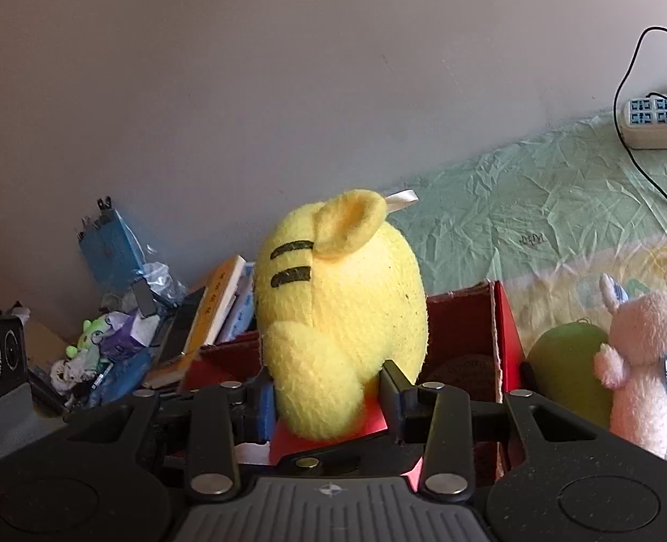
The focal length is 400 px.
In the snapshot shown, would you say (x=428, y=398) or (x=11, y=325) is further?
(x=11, y=325)

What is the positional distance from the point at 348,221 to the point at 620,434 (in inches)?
7.00

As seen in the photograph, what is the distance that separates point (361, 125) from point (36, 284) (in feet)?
4.684

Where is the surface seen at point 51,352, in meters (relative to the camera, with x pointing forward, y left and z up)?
(1.043, 0.909, -0.263)

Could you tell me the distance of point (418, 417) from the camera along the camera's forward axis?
0.319 feet

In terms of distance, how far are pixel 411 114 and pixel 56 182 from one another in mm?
903

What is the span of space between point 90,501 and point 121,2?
77.9 cm

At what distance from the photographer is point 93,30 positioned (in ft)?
1.845

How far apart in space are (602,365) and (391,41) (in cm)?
52.1

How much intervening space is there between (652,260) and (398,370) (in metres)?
0.344

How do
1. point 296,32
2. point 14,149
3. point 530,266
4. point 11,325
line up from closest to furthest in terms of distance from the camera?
point 11,325 → point 530,266 → point 296,32 → point 14,149

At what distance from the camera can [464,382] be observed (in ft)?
0.956

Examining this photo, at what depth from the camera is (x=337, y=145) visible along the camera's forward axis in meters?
0.662

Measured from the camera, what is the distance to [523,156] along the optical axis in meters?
0.542

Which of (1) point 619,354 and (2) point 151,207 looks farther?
(2) point 151,207

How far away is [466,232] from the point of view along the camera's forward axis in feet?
1.643

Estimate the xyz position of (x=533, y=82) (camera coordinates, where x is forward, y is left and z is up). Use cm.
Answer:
(50.5, -30.3, 28.5)

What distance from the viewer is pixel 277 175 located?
2.395 ft

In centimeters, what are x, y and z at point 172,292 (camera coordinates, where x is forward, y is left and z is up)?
(91.0, 38.7, -5.2)

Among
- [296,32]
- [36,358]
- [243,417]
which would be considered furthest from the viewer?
[36,358]

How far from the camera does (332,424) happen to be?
117 millimetres

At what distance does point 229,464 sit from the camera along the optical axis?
62 mm

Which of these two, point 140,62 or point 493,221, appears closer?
point 493,221
